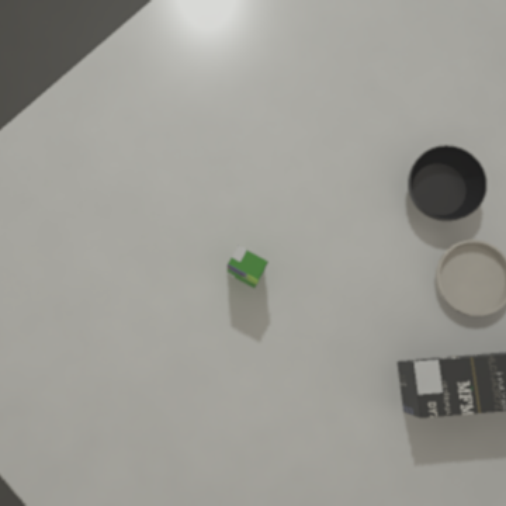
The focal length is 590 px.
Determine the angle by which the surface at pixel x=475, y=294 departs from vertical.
90°
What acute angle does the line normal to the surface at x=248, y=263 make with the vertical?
0°
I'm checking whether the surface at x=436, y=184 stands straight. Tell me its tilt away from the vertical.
90°
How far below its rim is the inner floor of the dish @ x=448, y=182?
2.6 cm
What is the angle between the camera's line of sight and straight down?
9°
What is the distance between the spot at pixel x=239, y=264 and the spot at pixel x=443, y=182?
23.2 cm
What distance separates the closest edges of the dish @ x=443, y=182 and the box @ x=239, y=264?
15.6 cm
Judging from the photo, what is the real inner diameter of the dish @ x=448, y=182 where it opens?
7.2 cm
